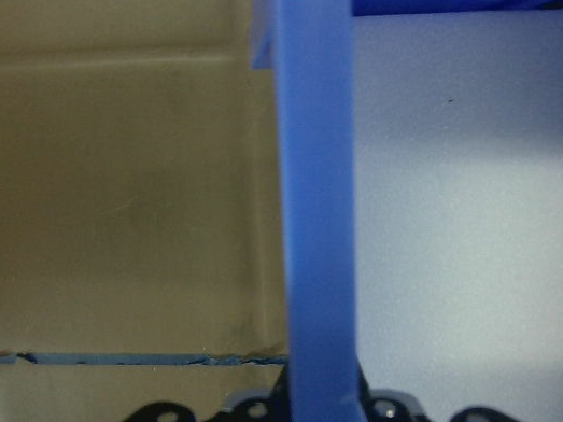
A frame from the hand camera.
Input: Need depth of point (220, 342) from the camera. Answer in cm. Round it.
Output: 40 cm
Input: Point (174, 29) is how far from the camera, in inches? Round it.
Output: 14 in
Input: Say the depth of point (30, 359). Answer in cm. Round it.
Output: 41 cm
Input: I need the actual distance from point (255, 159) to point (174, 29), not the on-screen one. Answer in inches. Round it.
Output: 4 in
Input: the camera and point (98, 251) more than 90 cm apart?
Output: No
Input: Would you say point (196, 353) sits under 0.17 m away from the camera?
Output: No
